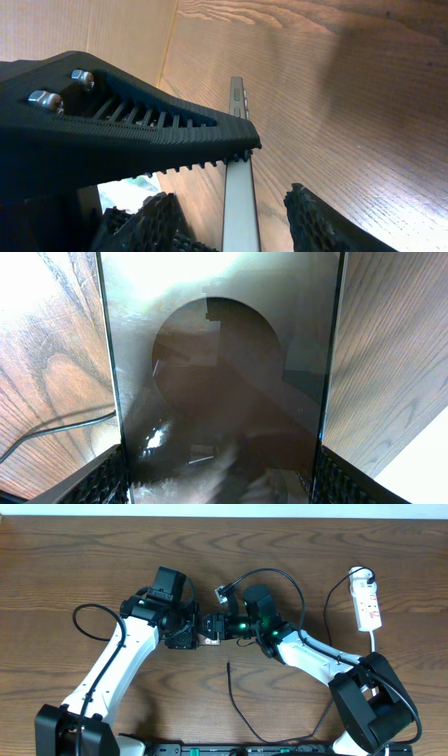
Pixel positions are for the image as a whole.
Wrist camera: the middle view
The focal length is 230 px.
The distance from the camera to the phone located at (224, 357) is 3 inches.
